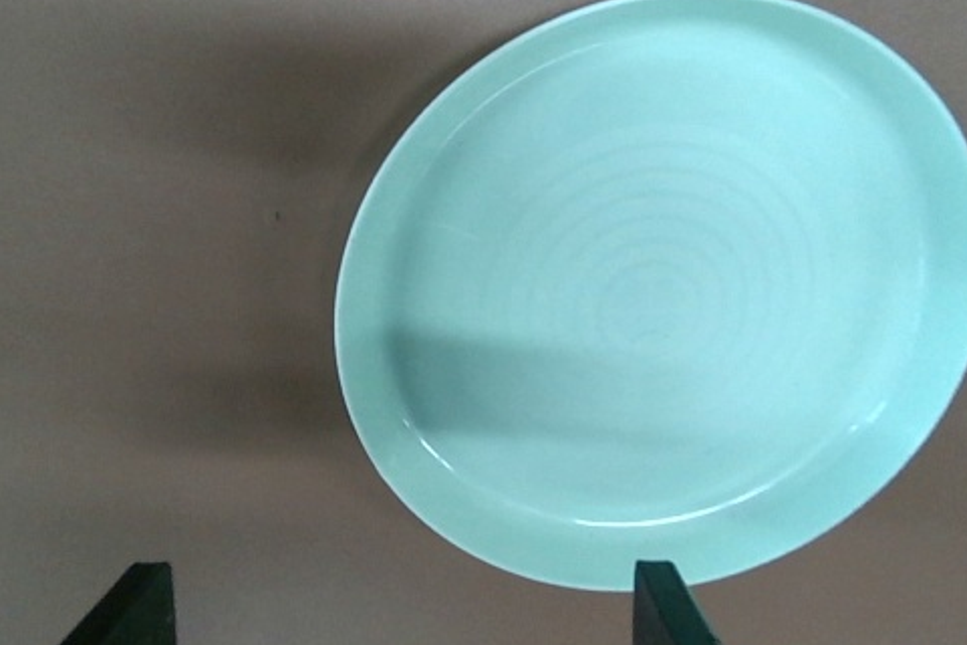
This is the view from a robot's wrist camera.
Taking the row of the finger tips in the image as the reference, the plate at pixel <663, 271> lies above it.
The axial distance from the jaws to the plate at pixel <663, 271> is 72 millimeters.
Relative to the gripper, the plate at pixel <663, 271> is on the right.
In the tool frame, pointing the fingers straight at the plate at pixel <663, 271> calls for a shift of 72 millimeters to the right and 60 millimeters up.
